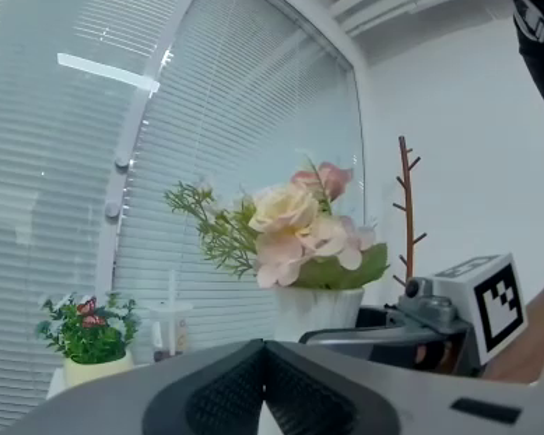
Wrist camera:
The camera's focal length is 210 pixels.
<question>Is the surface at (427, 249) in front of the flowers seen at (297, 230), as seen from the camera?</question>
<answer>No</answer>
